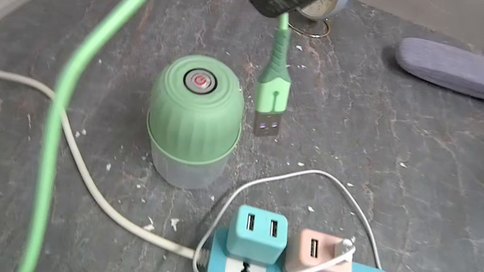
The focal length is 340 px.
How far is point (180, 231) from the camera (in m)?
0.327
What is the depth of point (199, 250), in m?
0.310
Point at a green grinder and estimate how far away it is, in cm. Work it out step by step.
Pixel: (196, 93)
Endpoints: (187, 188), (202, 56)
Span in pixels = sqrt((202 - 187)**2 + (188 - 56)**2) = 133 px
Real span ~ 12.1 cm
Distance = focal length * real span / span in pixels = 340 * 12.1 / 133 = 30.9 cm
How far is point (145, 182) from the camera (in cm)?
35.4
